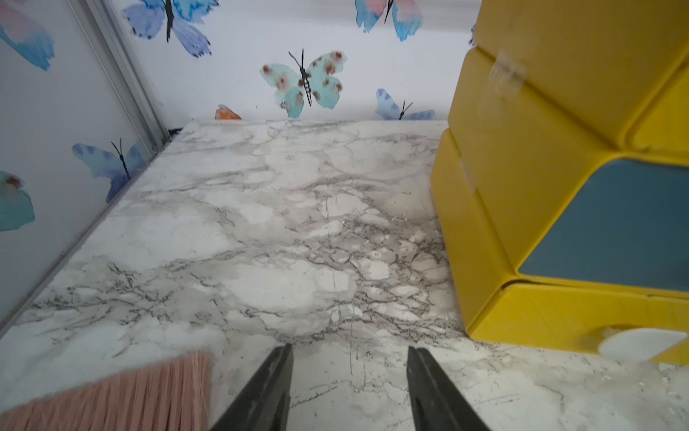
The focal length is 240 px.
The lateral correction needed for the yellow drawer seen at (601, 52) is to the right.
Relative to the camera, the yellow drawer seen at (601, 52) sits at a depth of 9.6 cm.
